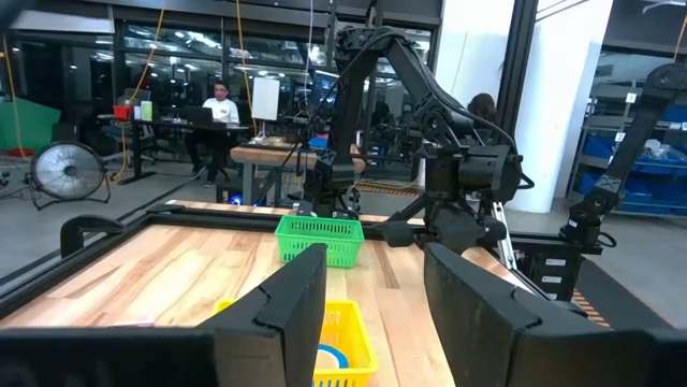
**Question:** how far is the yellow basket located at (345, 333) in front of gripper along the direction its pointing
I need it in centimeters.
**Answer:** Around 21.5 centimeters

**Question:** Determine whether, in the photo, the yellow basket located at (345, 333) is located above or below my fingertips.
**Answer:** Below

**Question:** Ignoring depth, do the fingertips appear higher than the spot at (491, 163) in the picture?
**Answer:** No

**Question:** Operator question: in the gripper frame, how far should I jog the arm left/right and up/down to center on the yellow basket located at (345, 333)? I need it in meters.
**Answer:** Left 0.012 meters, then down 0.220 meters

